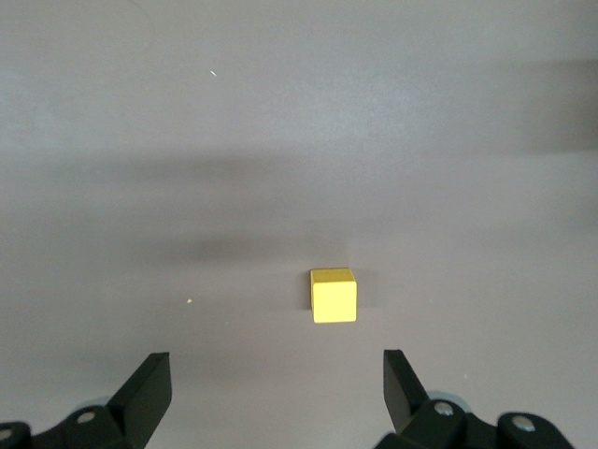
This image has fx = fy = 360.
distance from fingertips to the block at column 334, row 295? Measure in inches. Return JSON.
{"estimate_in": 10.1}
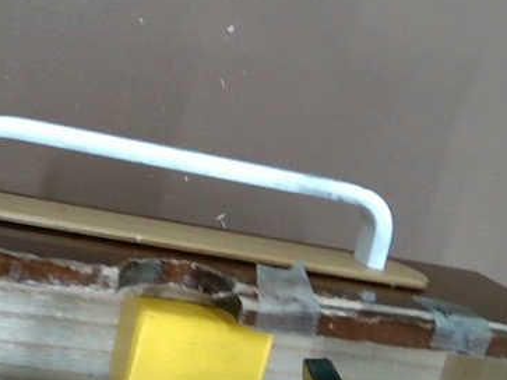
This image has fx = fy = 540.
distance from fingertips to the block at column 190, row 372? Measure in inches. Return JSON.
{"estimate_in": 1.2}
